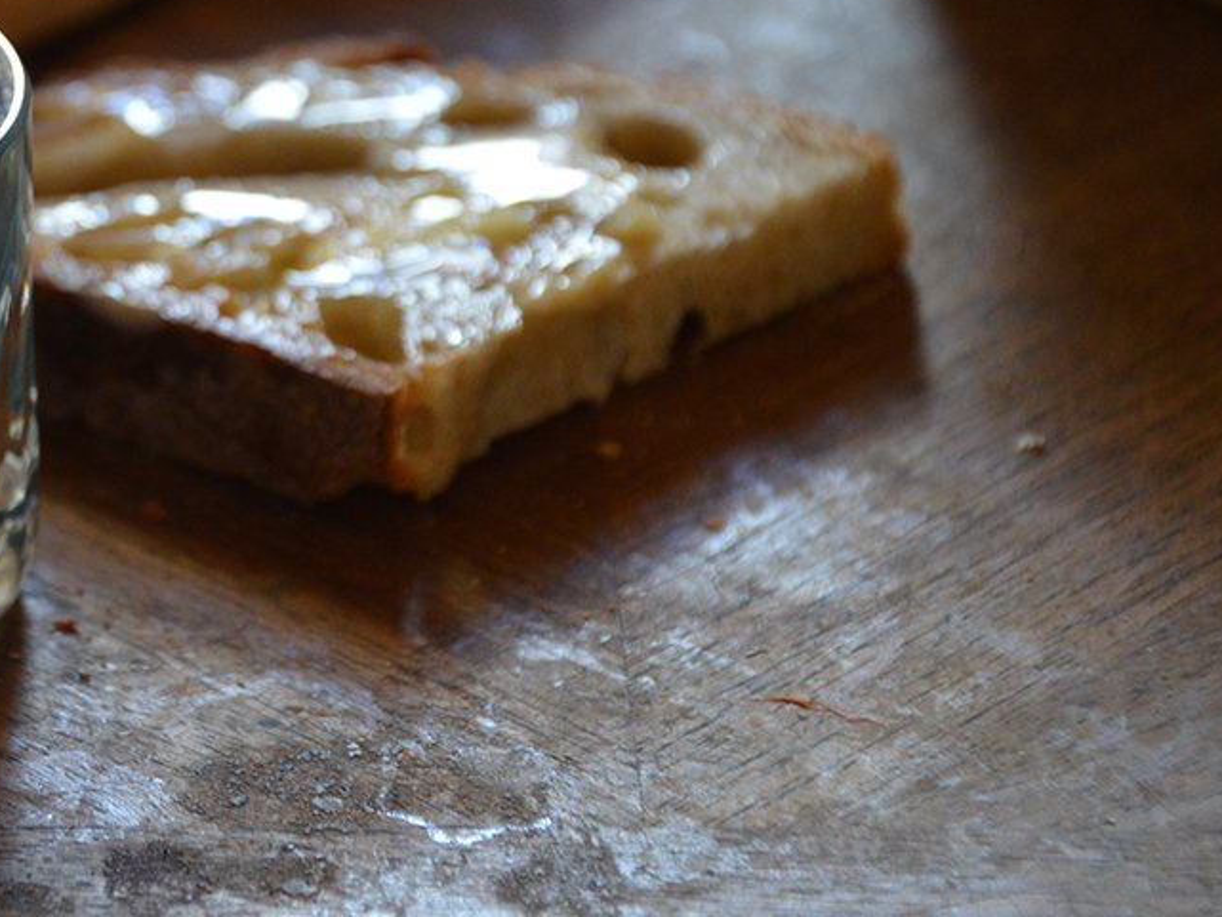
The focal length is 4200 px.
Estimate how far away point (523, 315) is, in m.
0.366
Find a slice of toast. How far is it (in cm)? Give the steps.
Position in the image: (412, 250)
Opposite edges: (40, 285), (893, 203)
Apparent size = √((893 − 40)² + (285 − 203)²) = 857 px
True size ≈ 7.8 cm
Distance from the camera = focal length × true size / apparent size = 4200 × 7.8 / 857 = 38.2 cm
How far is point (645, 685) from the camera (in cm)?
33.6
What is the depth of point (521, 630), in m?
0.344
